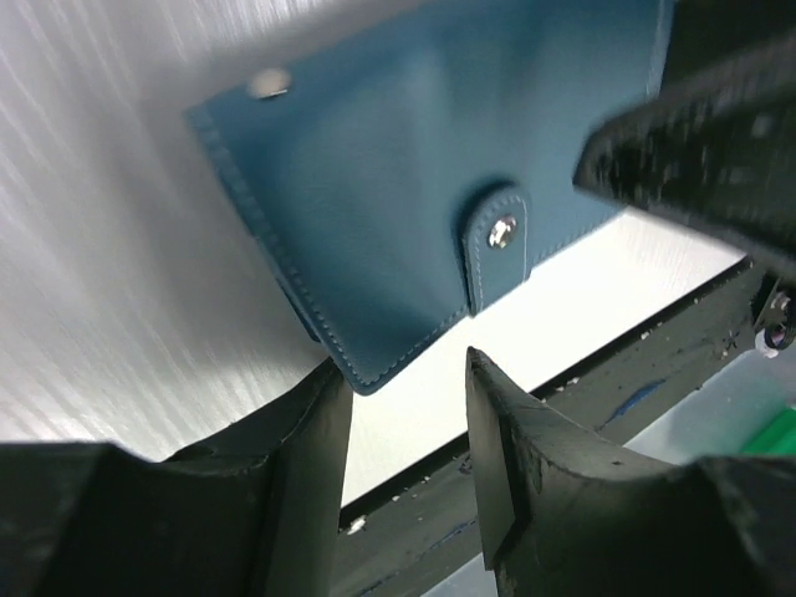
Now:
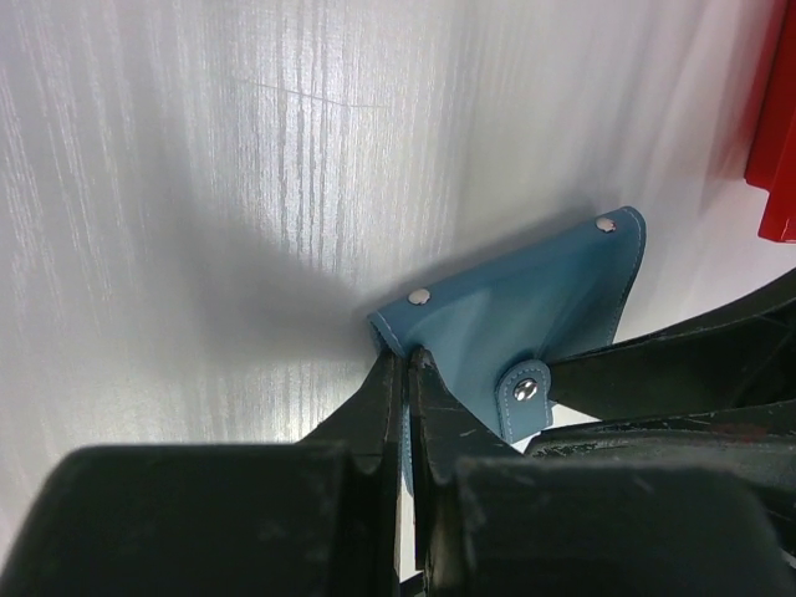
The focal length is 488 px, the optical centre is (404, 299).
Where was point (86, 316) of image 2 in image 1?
out of view
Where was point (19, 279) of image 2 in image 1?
out of view
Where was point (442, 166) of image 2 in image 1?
out of view
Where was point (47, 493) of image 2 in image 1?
on the gripper
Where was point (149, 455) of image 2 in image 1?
on the gripper
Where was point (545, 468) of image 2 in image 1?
on the gripper
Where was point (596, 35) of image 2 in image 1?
out of view
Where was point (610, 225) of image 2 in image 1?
out of view
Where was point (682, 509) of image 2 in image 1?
on the gripper
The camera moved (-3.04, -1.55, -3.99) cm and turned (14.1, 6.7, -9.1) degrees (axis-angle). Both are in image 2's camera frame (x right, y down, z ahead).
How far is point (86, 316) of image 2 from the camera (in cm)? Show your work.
In image 1: out of view, so can't triangulate
Estimated depth ≈ 9.9 cm
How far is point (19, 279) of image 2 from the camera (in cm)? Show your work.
In image 1: out of view, so can't triangulate
Estimated depth ≈ 9.0 cm
